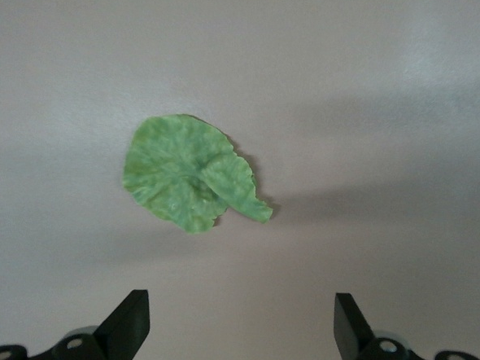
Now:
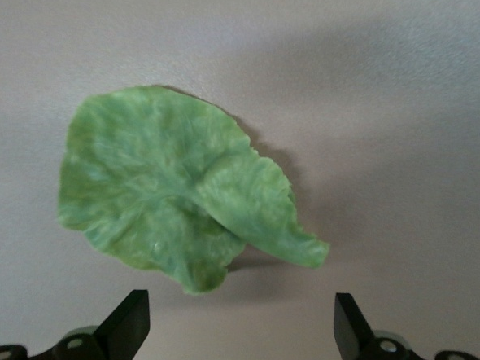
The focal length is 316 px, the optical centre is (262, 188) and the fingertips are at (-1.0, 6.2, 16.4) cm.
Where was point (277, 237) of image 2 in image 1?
[243, 202]
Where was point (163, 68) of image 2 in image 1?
[190, 106]
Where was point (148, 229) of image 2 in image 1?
[169, 195]
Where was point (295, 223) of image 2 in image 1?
[254, 195]
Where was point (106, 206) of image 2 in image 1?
[149, 178]
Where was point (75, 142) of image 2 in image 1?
[136, 141]
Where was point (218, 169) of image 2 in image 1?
[214, 161]
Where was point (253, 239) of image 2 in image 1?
[230, 202]
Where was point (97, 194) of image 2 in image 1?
[144, 171]
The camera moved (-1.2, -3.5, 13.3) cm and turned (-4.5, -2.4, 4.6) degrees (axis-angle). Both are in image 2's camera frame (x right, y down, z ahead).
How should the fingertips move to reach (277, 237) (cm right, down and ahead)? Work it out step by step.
In image 1: (243, 202)
Lens distortion: small
Without the rotation = (243, 202) rotated by (4.5, 2.4, -4.6) degrees = (256, 178)
Disparity in y = 178 - 237 = -59 px
Pixels from centre = 178 - 188 = -10 px
Depth = (focal length · move down - pixels from centre · move ahead) / disparity = (316 · (-3.5) - (-10) · 13.3) / (-59) = (-1106 - (-133)) / (-59) = -973 / (-59) = 16.5 cm
Right of the camera = (x - centre x) · depth / focal length = (277 - 262) · 16.5 / 316 = 0.8 cm
Down from the camera = (y - centre y) · depth / focal length = (237 - 188) · 16.5 / 316 = 2.6 cm
Offset = (right, down, depth) - fingertips = (0.8, 2.6, 16.5) - (-1.0, 6.2, 16.4) = (1.8, -3.6, 0.1) cm
If I closed now, would that point be between the fingertips? no
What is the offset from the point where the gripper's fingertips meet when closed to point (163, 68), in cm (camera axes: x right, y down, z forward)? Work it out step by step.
In image 1: (190, 106)
Lens distortion: small
Without the rotation = (190, 106) rotated by (4.5, 2.4, -4.6) degrees = (195, 85)
Disparity in x = 195 - 163 = 32 px
Pixels from centre = 195 - 262 = -67 px
Depth = (focal length · move right - pixels from centre · move ahead) / disparity = (316 · (-1.2) - (-67) · 13.3) / 32 = (-379.2 - (-891.1)) / 32 = 511.9 / 32 = 16.0 cm
Right of the camera = (x - centre x) · depth / focal length = (163 - 262) · 16.0 / 316 = -5.0 cm
Down from the camera = (y - centre y) · depth / focal length = (68 - 188) · 16.0 / 316 = -6.1 cm
Offset = (right, down, depth) - fingertips = (-5.0, -6.1, 16.0) - (-1.0, 6.2, 16.4) = (-4.0, -12.3, -0.4) cm
If I closed now, would that point be between the fingertips? no
